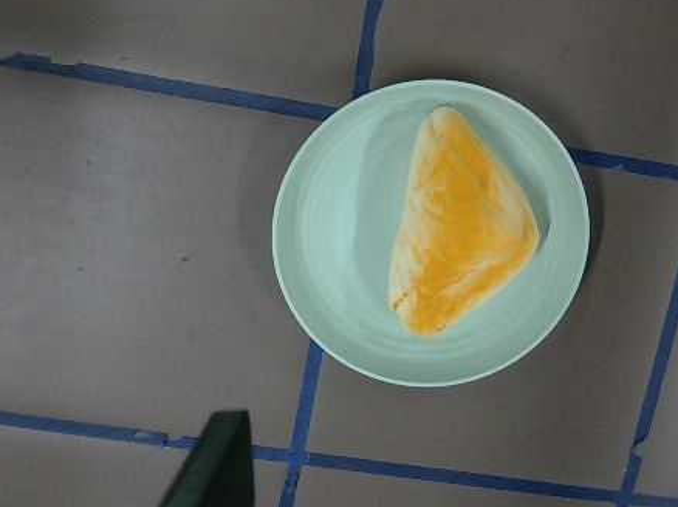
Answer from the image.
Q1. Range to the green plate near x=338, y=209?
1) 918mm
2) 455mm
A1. 2)

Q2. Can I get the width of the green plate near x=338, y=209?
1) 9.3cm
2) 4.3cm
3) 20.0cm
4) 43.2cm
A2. 3)

